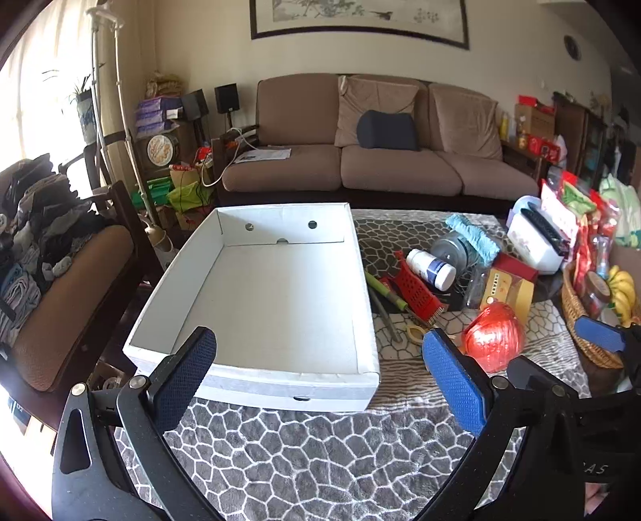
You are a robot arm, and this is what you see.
Of the white box at (x=256, y=289) and the spot at (x=348, y=408), which sits deeper in the scene?
The white box at (x=256, y=289).

How far does the white box at (x=256, y=289) sit from the spot at (x=145, y=340), in inches? A rough figure will do. Write numbers in words.
Nine inches.

Which sits further from the lens, the spot at (x=409, y=164) or the spot at (x=145, y=340)?
The spot at (x=409, y=164).

i need the depth for the spot at (x=154, y=170)
Give it in inches. A rough figure will do. Write numbers in words.
Fifty-eight inches.

depth from camera for the spot at (x=172, y=433)
Give it in inches. A rough figure will do. Write numbers in words.
Nine inches.

Please compare the spot at (x=289, y=256) and the spot at (x=504, y=139) and say which is nearer to the camera.
The spot at (x=289, y=256).

